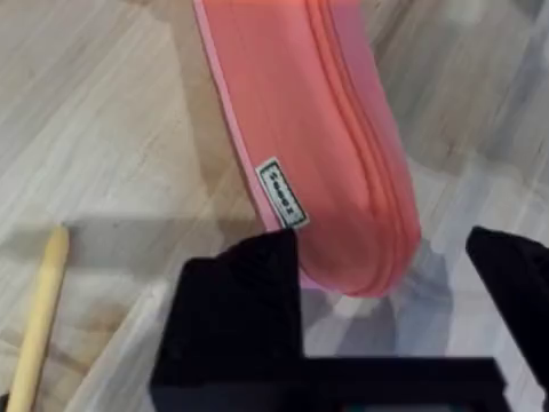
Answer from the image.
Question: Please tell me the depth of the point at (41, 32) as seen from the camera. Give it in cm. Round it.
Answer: 23 cm

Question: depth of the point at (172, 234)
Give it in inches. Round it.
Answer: 9 in

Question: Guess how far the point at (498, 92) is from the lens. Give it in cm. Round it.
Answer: 30 cm

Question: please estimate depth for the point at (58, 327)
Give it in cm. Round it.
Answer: 21 cm

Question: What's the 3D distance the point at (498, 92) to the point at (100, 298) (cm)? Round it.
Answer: 30 cm

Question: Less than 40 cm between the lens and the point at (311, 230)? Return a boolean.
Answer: true

